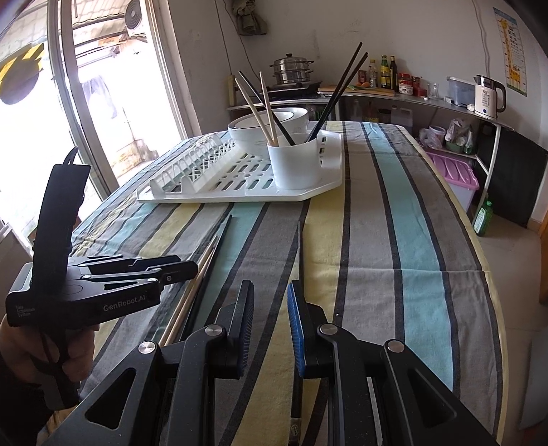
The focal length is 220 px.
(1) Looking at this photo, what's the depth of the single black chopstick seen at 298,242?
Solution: 225 millimeters
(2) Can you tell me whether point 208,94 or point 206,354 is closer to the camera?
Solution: point 206,354
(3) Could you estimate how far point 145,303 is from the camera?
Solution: 123 millimeters
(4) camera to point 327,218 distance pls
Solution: 250 millimeters
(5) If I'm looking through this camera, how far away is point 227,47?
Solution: 1170 millimeters
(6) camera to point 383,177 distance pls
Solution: 302 millimeters
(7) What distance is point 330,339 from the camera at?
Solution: 71 millimeters
